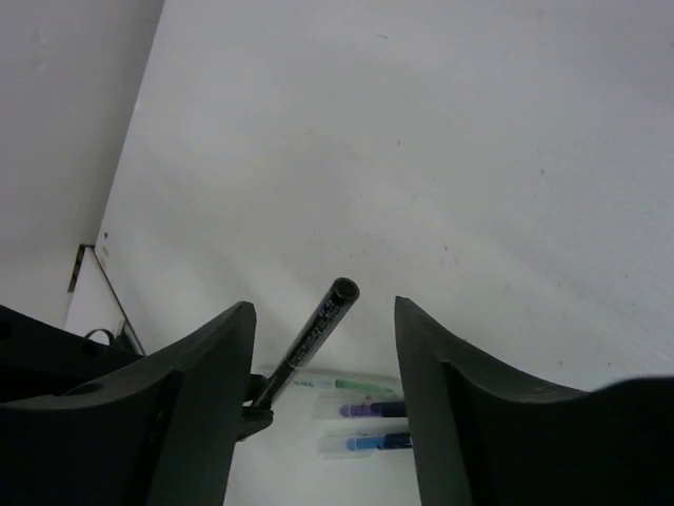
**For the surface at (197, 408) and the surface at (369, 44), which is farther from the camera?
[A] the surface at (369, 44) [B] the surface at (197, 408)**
[A]

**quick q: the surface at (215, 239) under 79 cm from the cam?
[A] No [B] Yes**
[B]

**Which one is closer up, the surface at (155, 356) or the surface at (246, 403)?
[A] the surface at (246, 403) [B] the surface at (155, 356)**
[B]

